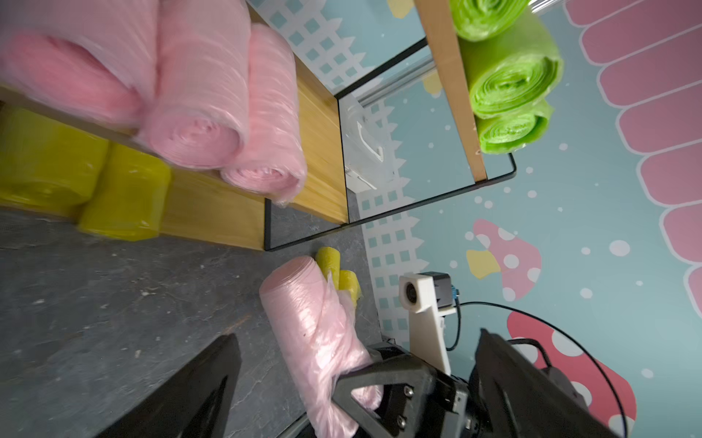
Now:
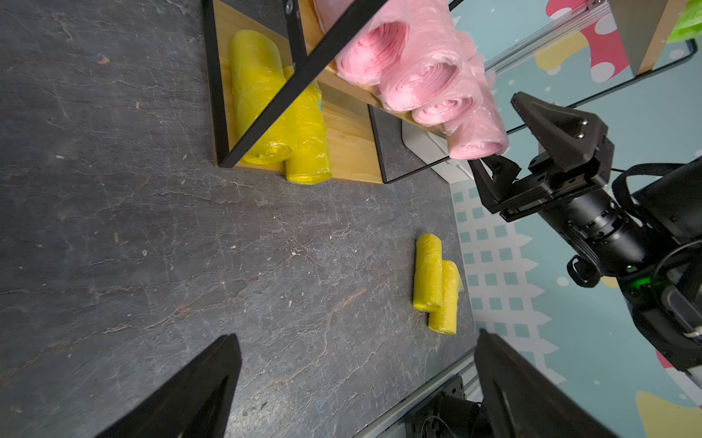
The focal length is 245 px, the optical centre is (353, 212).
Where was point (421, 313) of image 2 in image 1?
hidden
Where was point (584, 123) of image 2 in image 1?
moved
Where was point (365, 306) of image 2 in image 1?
[248, 333]
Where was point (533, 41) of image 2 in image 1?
[420, 66]
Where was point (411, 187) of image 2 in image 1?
hidden
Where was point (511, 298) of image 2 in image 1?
hidden
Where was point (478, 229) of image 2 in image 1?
[382, 234]
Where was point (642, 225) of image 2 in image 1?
moved
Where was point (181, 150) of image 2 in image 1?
out of view
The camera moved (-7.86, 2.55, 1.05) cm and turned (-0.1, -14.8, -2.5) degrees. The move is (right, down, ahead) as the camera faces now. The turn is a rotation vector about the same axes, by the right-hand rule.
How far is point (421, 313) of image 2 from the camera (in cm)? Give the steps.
Match in image 1: hidden, so can't triangulate
Depth ≈ 45.8 cm
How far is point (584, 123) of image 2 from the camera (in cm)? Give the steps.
Match in image 1: it moved, so can't triangulate
Depth ≈ 22.1 cm
